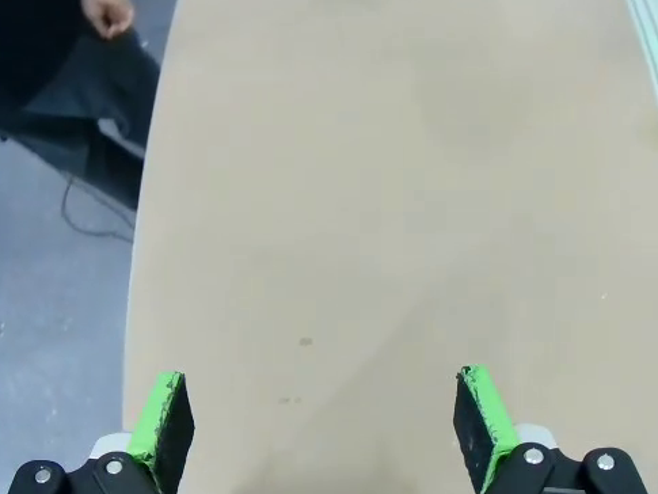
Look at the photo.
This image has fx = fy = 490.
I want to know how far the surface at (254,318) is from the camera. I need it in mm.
Depth: 468 millimeters.
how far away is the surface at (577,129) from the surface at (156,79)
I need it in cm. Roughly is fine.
Estimated: 83 centimeters.
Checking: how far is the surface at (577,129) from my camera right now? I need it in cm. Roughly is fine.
I'd say 47 centimeters.
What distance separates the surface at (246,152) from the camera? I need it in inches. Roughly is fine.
It's roughly 20 inches from the lens.
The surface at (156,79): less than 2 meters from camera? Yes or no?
yes
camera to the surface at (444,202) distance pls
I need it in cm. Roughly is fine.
Looks like 47 centimeters.
